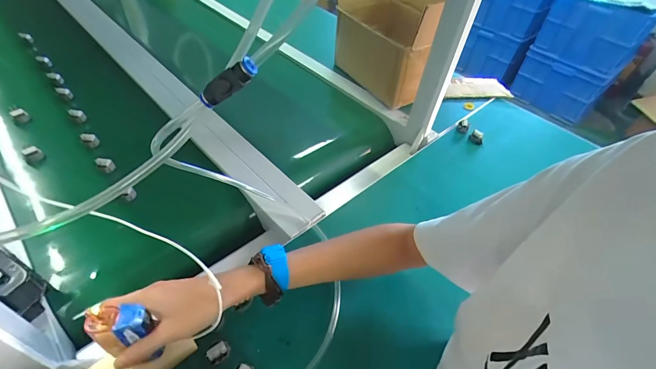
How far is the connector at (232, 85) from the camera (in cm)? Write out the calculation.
Endpoints: (202, 102), (254, 63)
Physical size ≈ 4.7 cm
Size in pixels = √((254 - 202)² + (102 - 63)²) = 65 px
Focal length ≈ 330 px
Distance = focal length × physical size / size in pixels = 330 × 4.7 / 65 = 23.9 cm
